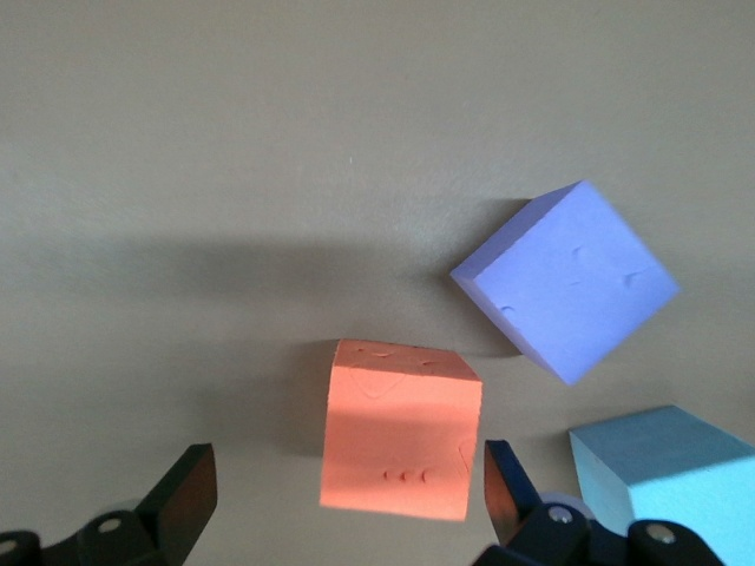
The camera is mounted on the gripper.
Is a leftward sweep from the image centre the one that risks meeting the light blue block located at (568, 282)? -> no
A hand sweeping in sideways from the right side of the frame would come level with which one first, the orange block located at (402, 401) or the light blue block located at (568, 282)? -> the light blue block
